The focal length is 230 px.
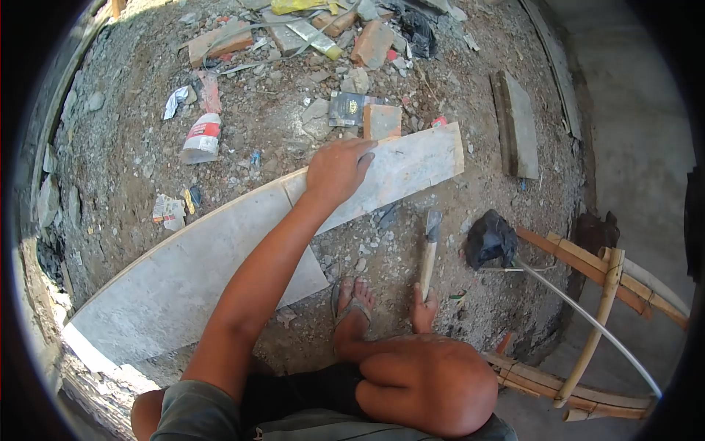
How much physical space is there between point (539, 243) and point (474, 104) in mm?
559

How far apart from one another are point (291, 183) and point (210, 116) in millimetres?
251

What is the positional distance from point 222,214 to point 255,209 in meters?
0.064

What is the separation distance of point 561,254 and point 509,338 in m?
0.515

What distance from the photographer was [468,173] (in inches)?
24.29

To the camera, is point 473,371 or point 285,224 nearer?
point 473,371

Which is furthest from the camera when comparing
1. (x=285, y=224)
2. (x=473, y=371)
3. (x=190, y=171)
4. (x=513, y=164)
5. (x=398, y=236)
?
(x=513, y=164)

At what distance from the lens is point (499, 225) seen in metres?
0.591

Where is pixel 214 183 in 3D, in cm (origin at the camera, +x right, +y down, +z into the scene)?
(-31.7, -8.9, 42.2)

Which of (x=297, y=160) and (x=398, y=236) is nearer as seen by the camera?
(x=297, y=160)

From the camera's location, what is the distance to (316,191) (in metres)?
0.354

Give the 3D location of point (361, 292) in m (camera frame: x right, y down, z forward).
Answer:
(0.007, 0.168, 0.543)

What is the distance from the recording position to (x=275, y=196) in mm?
374

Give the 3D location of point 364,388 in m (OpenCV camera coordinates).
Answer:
(0.009, 0.238, 0.265)

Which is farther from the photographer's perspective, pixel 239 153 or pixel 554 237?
pixel 554 237

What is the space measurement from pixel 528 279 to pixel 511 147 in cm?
65.8

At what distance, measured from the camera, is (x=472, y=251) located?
579mm

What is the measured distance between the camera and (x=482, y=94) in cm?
62.9

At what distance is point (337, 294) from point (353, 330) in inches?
3.89

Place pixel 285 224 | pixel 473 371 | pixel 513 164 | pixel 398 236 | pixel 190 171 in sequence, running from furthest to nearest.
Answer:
pixel 513 164 → pixel 398 236 → pixel 190 171 → pixel 285 224 → pixel 473 371

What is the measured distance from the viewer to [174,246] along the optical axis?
12.87 inches

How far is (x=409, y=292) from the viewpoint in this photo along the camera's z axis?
1.994 feet

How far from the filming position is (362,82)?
0.442 m
